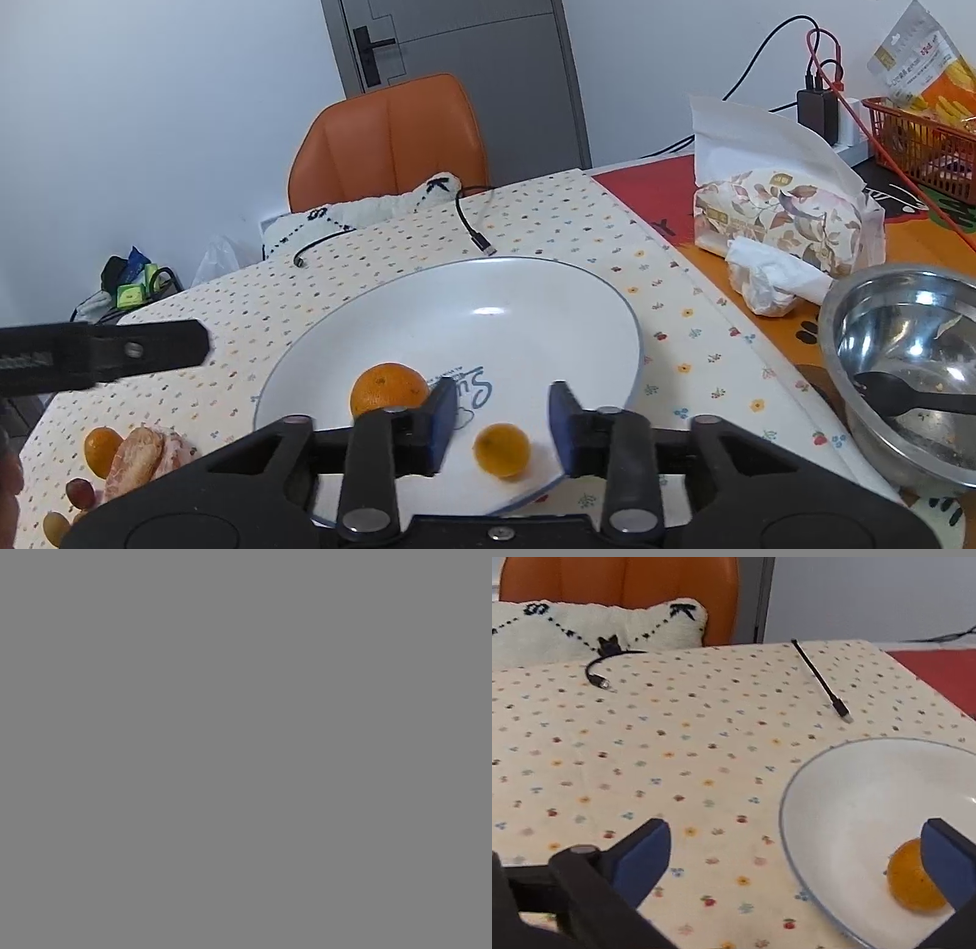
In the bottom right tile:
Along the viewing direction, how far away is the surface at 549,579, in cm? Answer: The depth of the surface at 549,579 is 82.3 cm.
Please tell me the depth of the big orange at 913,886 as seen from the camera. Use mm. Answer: Seen from the camera, the big orange at 913,886 lies at a depth of 234 mm.
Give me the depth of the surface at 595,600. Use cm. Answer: In this image, the depth of the surface at 595,600 is roughly 87.2 cm.
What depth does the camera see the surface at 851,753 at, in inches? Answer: Along the camera's viewing axis, the surface at 851,753 is 12.8 in out.
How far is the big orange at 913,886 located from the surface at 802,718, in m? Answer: From the big orange at 913,886 to the surface at 802,718 it is 0.225 m.
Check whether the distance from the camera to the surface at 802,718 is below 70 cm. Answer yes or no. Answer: yes
